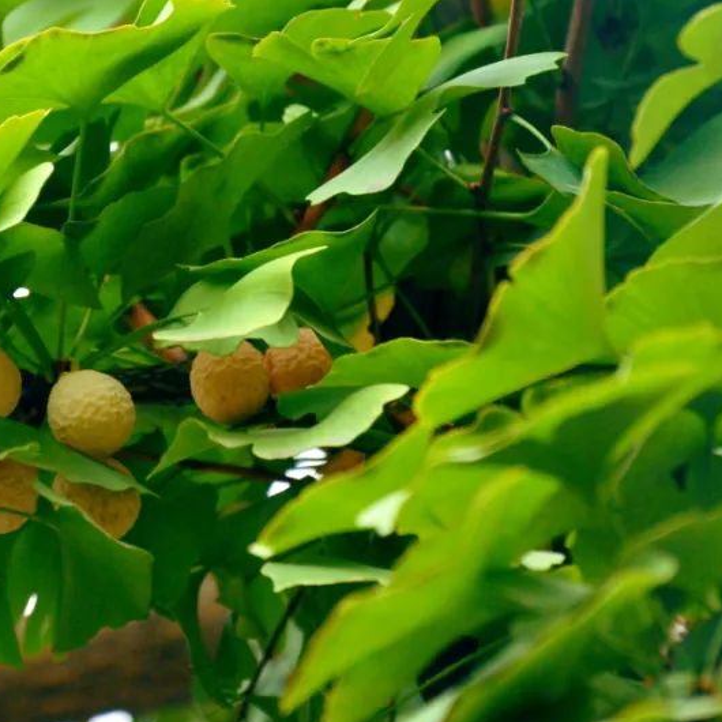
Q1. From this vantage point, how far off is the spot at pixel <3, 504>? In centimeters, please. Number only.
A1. 60.7

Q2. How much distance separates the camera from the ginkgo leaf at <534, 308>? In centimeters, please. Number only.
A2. 49.3

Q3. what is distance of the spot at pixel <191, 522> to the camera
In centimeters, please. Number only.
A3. 64.7

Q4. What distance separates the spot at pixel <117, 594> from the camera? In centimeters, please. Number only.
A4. 61.2

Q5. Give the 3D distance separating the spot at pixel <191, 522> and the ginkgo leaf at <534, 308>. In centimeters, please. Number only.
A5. 18.0

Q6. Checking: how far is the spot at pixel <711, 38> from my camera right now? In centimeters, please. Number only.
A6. 56.1

